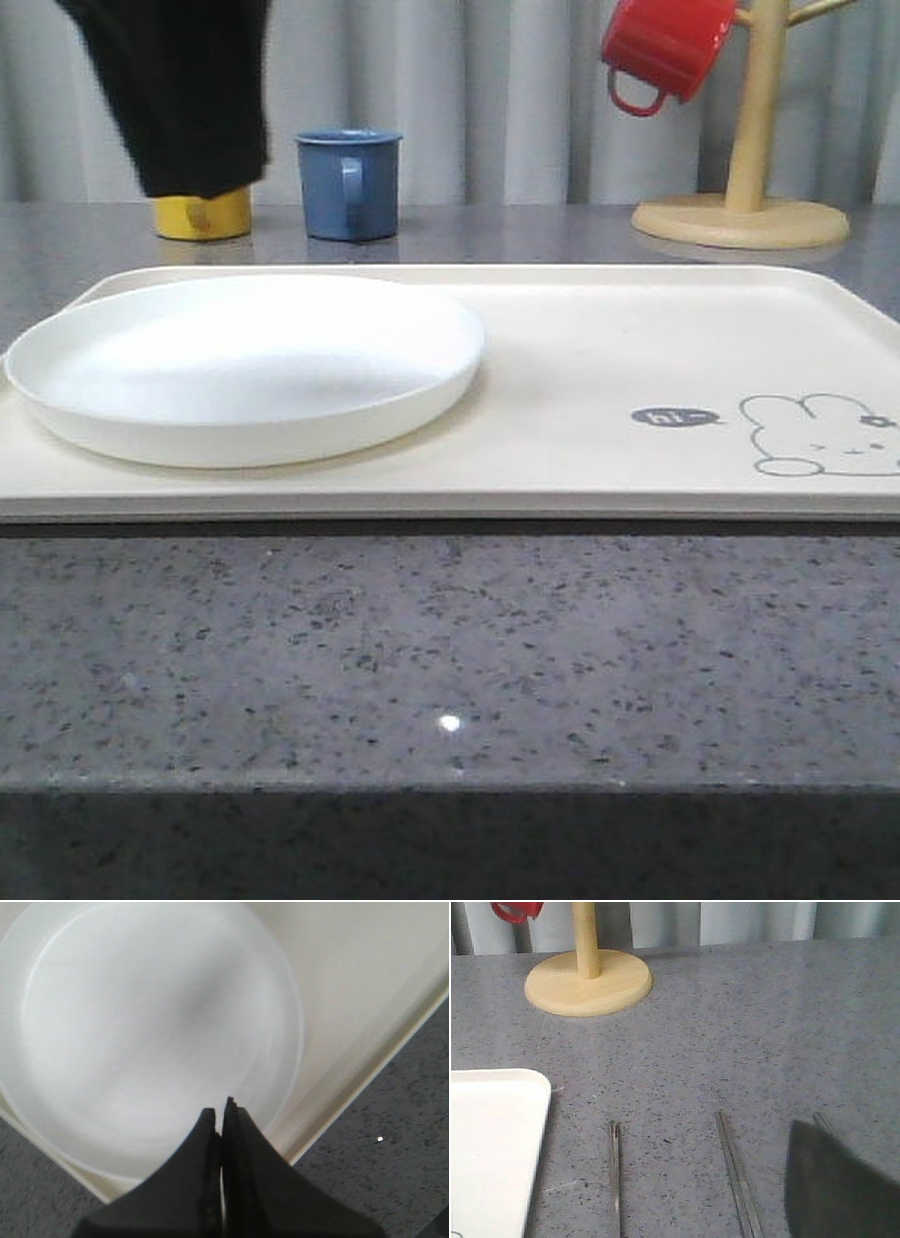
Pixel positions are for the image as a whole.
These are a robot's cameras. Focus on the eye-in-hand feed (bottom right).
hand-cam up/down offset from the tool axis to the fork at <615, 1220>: 6.6 inches down.
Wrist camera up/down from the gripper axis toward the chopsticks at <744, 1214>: Down.
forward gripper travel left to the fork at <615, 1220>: 7.5 inches.
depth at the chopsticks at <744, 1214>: 13.8 inches.
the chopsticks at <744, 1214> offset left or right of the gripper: 3.3 inches right.
